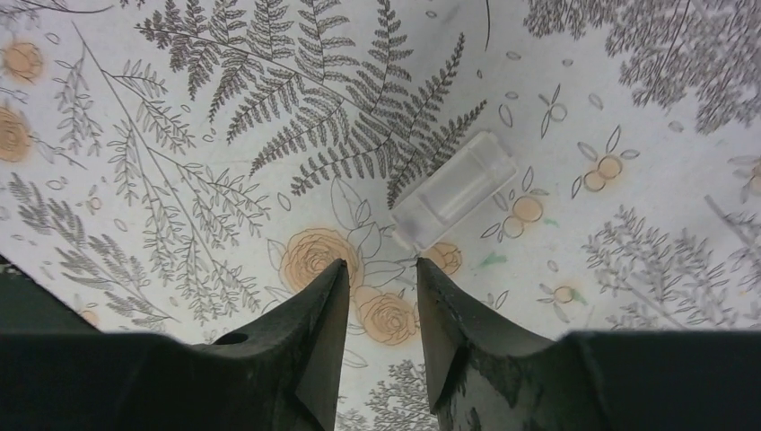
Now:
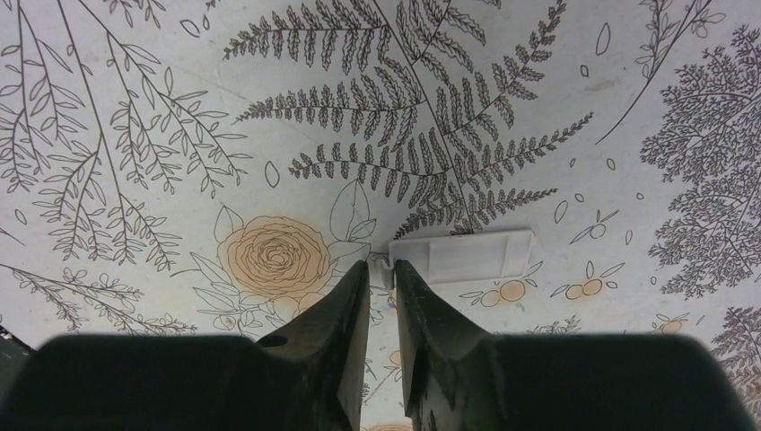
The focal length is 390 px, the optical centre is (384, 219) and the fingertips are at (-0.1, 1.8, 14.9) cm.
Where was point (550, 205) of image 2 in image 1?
[491, 115]
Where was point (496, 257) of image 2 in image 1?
[482, 178]
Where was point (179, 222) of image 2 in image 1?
[249, 265]
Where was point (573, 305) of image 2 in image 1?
[608, 196]
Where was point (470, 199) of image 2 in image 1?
[423, 147]
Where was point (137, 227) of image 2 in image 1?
[229, 281]
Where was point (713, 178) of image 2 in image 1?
[625, 7]
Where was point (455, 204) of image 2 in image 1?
[414, 157]
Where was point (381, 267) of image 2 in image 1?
[396, 238]
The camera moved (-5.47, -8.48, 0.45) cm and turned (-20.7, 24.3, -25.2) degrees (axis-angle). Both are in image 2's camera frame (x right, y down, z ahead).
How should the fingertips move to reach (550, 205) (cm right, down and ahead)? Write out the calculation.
In image 1: (491, 115)
Lens distortion: small
With the camera's turn undone = (491, 115) rotated by (20.7, -24.3, 25.2) degrees = (401, -18)
Disparity in y = -18 - 205 = -223 px
Pixels from centre = -18 - 219 = -237 px
Depth = (focal length · move down - pixels from centre · move ahead) / disparity = (390 · (-8.48) - (-237) · 0.45) / (-223) = (-3307.2 - (-106.65)) / (-223) = -3200.55 / (-223) = 14.4 cm
Right of the camera = (x - centre x) · depth / focal length = (550 - 384) · 14.4 / 390 = 6.1 cm
Down from the camera = (y - centre y) · depth / focal length = (205 - 219) · 14.4 / 390 = -0.5 cm
Offset = (right, down, depth) - fingertips = (6.1, -0.5, 14.4) - (-0.1, 1.8, 14.9) = (6.2, -2.3, -0.5) cm
Is that point where the fingertips would close? no
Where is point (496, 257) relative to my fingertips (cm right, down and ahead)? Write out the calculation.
In image 1: (482, 178)
Lens distortion: small
With the camera's turn undone = (482, 178) rotated by (20.7, -24.3, 25.2) degrees = (361, 42)
Disparity in y = 42 - 257 = -215 px
Pixels from centre = 42 - 219 = -177 px
Depth = (focal length · move down - pixels from centre · move ahead) / disparity = (390 · (-8.48) - (-177) · 0.45) / (-215) = (-3307.2 - (-79.65)) / (-215) = -3227.55 / (-215) = 15.0 cm
Right of the camera = (x - centre x) · depth / focal length = (496 - 384) · 15.0 / 390 = 4.3 cm
Down from the camera = (y - centre y) · depth / focal length = (257 - 219) · 15.0 / 390 = 1.5 cm
Offset = (right, down, depth) - fingertips = (4.3, 1.5, 15.0) - (-0.1, 1.8, 14.9) = (4.4, -0.3, 0.1) cm
Is that point where the fingertips would close? maybe
